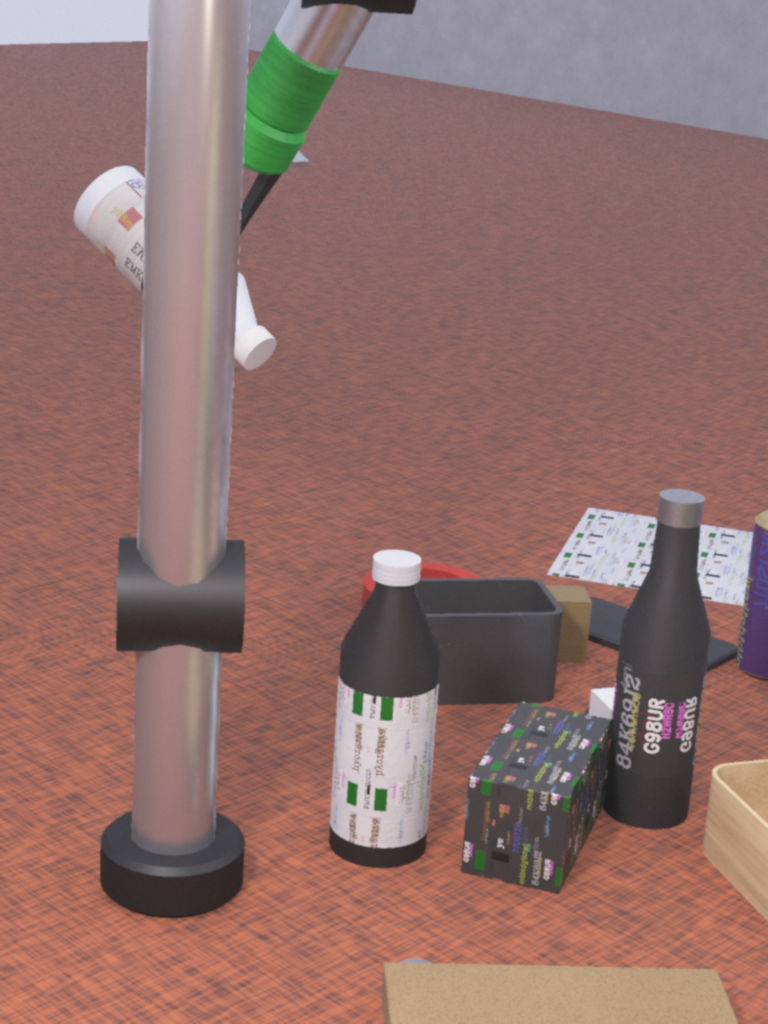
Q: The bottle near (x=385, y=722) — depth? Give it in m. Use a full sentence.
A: From where the picture was taken, the bottle near (x=385, y=722) is about 1.20 metres away.
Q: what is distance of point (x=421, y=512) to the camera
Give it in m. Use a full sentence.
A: The depth of point (x=421, y=512) is 1.92 metres.
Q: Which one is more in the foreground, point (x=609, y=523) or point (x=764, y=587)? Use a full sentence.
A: Of point (x=609, y=523) and point (x=764, y=587), the one in front from the camera's view is point (x=764, y=587).
